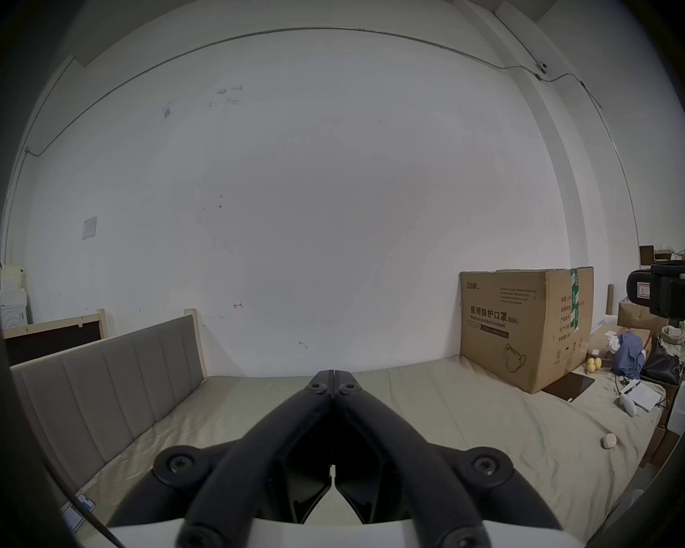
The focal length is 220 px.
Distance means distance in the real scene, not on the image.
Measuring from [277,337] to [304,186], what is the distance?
0.814 m

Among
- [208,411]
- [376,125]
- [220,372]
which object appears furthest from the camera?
[376,125]

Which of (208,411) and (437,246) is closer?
(208,411)

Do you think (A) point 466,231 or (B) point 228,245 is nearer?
(B) point 228,245

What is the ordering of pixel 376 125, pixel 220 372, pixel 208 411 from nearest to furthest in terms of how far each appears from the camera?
pixel 208 411, pixel 220 372, pixel 376 125

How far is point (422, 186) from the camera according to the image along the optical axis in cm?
118.3

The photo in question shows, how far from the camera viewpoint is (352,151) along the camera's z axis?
1145 mm

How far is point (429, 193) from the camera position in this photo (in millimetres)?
1187

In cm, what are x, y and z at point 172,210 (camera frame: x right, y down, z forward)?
(-100.6, -38.0, 103.5)

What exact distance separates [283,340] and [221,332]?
353 mm

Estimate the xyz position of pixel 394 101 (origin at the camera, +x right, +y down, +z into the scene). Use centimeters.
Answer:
(36.0, -115.2, 117.4)

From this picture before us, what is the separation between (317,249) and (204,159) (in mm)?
901

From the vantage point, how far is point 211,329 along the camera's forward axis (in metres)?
1.057

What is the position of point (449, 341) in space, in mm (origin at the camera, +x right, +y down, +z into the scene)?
(642, 399, 1197)

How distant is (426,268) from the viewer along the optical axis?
1.182 meters

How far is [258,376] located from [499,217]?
1797 millimetres

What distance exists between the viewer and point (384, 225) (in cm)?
115.9

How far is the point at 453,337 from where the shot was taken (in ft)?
3.935

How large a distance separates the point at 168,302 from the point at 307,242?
89.5 centimetres

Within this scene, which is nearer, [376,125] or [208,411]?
[208,411]

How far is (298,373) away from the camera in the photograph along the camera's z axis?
1103 millimetres

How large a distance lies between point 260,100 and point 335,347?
159.5cm

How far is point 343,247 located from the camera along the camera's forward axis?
3.729 ft
